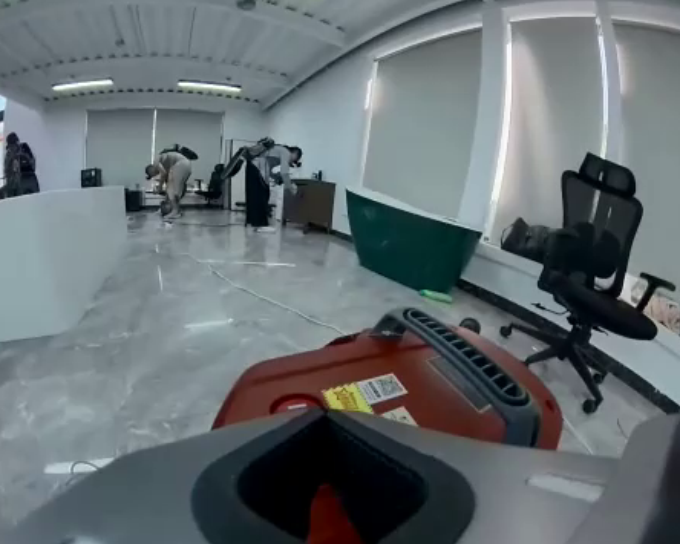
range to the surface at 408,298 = 1.50m
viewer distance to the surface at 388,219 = 1.70m
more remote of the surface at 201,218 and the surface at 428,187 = the surface at 201,218
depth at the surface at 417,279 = 1.68m
